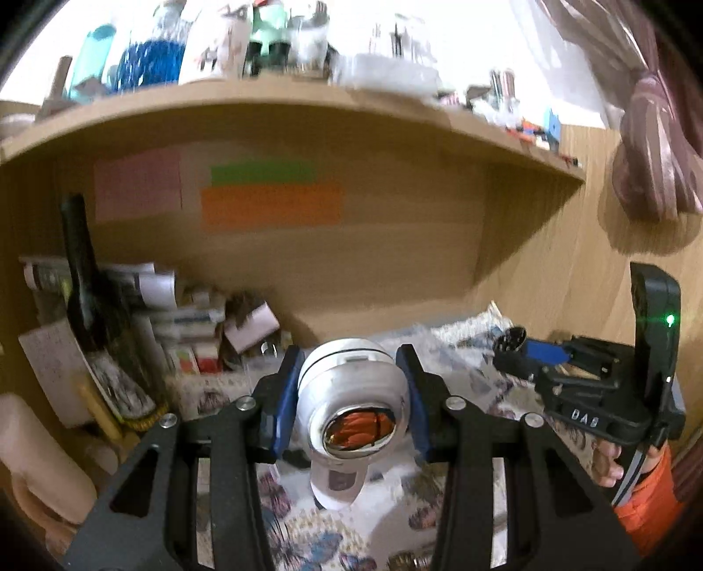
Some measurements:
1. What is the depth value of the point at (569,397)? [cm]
11.5 centimetres
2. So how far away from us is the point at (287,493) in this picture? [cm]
20.6 centimetres
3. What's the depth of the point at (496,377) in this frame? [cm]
38.1 centimetres
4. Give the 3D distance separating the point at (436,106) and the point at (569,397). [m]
0.220 metres
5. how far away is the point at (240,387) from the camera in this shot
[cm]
31.3 centimetres
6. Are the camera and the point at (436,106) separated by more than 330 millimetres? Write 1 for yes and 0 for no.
0
